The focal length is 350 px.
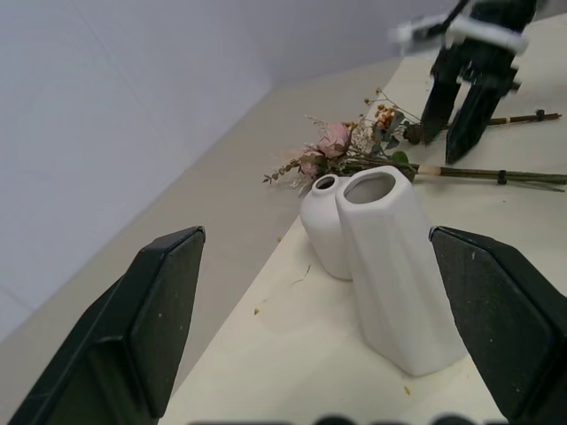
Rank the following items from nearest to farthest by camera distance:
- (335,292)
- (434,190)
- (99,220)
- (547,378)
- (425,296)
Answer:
(547,378) < (425,296) < (335,292) < (434,190) < (99,220)

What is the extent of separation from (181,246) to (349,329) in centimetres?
23.0

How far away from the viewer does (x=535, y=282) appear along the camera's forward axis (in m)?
0.07

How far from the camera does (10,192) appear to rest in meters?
0.56

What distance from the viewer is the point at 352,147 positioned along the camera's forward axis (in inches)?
17.68

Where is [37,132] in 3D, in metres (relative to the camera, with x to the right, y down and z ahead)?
(-0.417, -0.141, 0.581)

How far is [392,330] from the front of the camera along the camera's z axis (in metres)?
0.22

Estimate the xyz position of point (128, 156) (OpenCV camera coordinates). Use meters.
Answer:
(-0.317, -0.120, 0.703)

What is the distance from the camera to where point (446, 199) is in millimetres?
363

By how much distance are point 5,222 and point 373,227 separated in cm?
61.4

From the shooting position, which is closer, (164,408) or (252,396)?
(164,408)

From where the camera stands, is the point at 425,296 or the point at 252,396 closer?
the point at 425,296

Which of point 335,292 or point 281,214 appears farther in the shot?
point 281,214

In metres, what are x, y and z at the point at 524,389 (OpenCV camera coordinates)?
(0.046, 0.033, 0.065)

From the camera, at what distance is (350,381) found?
0.25 meters

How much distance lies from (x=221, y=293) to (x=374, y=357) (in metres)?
0.19

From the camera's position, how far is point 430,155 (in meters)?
0.43

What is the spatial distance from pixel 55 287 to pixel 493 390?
70.0 centimetres

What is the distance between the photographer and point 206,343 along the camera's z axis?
1.117 feet

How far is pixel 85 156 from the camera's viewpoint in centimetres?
63.9

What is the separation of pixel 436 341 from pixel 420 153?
0.29m

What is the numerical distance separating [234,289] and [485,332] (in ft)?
1.08

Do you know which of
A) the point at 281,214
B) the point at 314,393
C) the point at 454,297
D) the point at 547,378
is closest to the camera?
the point at 547,378
